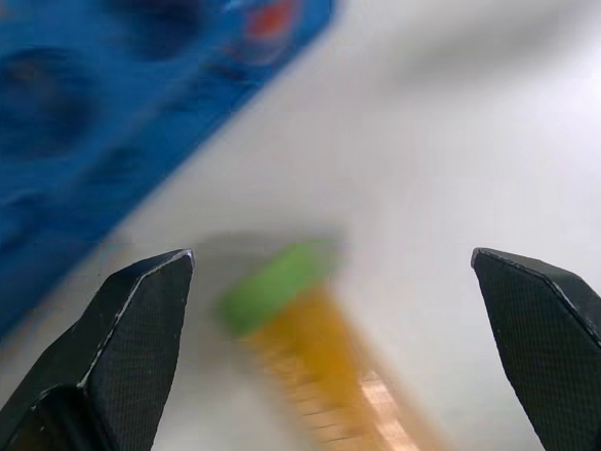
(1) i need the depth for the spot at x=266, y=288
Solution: roughly 10.9 cm
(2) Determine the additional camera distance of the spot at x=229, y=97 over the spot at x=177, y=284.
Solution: roughly 5.0 cm
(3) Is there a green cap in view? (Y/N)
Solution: Y
